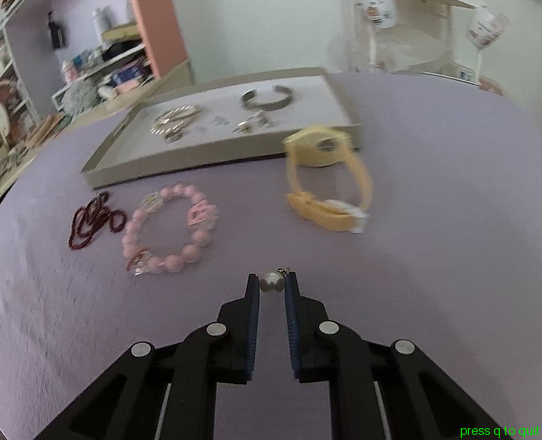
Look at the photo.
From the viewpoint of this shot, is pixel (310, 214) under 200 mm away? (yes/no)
Yes.
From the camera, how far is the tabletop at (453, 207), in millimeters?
Roughly 152 mm.
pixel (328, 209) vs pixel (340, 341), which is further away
Pixel (328, 209) is further away.
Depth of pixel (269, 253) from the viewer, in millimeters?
The camera is 151 mm from pixel (269, 253).
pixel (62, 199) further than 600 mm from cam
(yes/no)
No.
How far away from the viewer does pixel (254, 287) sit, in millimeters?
I'd say 109 mm.
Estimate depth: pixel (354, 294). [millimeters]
Roughly 127 mm from the viewpoint.
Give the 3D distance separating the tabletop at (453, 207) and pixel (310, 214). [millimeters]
They're about 115 mm apart.
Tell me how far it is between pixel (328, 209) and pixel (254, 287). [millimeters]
It comes to 66 mm.
